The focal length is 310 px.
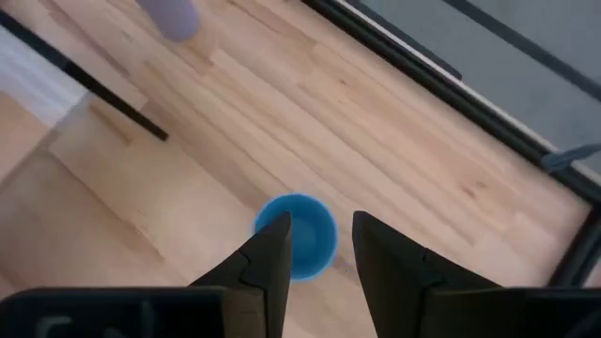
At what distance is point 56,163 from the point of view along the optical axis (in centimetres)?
39.4

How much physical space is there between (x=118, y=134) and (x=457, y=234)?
0.456 meters

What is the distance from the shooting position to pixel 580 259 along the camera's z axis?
0.355m

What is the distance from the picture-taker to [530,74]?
138.3 cm

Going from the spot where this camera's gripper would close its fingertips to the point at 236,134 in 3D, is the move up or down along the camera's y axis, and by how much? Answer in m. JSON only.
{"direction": "up", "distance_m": 0.066}

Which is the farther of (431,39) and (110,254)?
(431,39)

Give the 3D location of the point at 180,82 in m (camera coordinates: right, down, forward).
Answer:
(-0.163, -0.123, 0.421)

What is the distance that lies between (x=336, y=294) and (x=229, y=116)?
26.3cm

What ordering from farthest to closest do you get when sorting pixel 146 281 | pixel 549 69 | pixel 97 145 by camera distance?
1. pixel 549 69
2. pixel 97 145
3. pixel 146 281

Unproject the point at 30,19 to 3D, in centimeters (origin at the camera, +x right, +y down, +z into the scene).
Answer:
(-39.3, -22.3, 44.3)

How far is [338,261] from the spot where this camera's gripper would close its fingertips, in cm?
27.6

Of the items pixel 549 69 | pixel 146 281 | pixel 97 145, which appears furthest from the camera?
pixel 549 69

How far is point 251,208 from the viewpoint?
0.381 m

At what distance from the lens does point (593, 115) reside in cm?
134.3

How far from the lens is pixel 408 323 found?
0.066 meters

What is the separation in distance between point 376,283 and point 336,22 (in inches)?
17.08

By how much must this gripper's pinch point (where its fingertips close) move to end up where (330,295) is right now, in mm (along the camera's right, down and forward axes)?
(27, 128, 249)

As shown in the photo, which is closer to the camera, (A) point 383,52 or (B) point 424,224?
(B) point 424,224

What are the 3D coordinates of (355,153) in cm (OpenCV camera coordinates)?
(7.5, -2.3, 39.8)

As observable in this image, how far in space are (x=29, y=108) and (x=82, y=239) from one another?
0.613 ft

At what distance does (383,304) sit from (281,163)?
0.321 metres

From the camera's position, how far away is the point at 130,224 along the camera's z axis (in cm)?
37.6

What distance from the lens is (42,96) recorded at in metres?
0.255

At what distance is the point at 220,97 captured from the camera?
0.416m

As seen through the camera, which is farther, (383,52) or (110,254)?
(383,52)

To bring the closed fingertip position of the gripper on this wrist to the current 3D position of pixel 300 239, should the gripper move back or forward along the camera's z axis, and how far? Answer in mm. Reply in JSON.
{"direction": "forward", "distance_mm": 262}

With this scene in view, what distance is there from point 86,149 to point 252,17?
29.4cm
